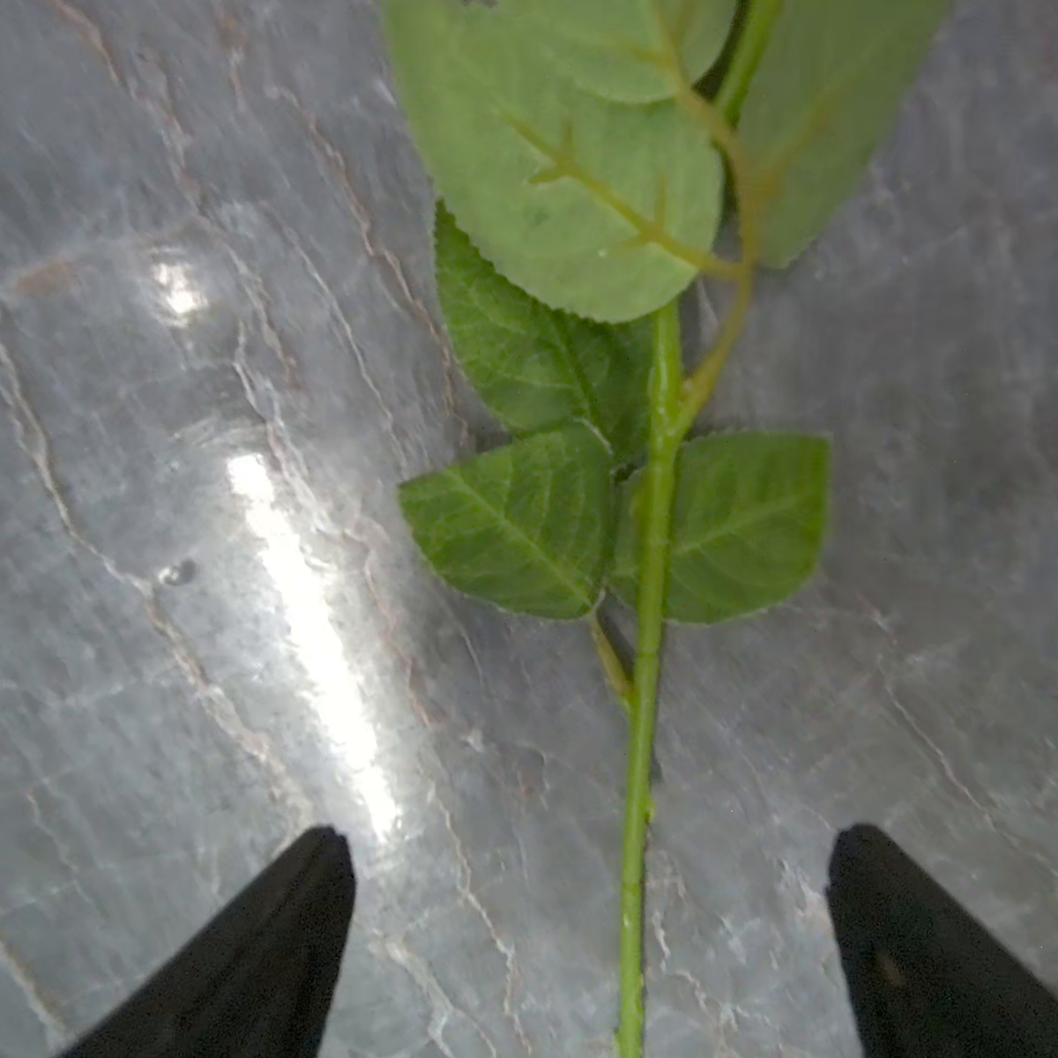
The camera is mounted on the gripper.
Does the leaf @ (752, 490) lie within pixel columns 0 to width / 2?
no
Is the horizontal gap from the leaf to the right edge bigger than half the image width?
no
